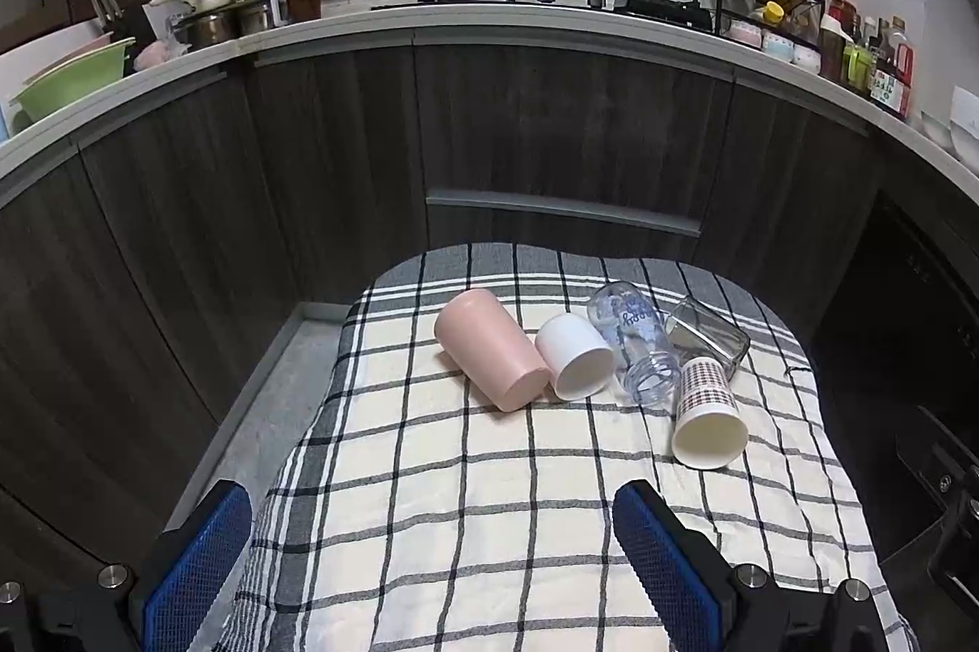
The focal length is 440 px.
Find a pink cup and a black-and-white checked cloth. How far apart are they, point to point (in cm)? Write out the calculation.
Pink cup: pixel (474, 327), depth: about 39.6 cm
Black-and-white checked cloth: pixel (442, 623), depth: about 27.2 cm
Gap in the image plane: about 21.9 cm
Depth gap = 39.6 - 27.2 = 12.4 cm
Straight-line distance = sqrt(gap in the image plane^2 + depth gap^2) = sqrt(21.9^2 + 12.4^2) = 25.2 cm
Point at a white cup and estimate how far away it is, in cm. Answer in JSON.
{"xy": [581, 362], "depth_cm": 37.6}
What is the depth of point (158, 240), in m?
0.633
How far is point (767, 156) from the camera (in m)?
0.593
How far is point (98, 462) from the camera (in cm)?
54.0
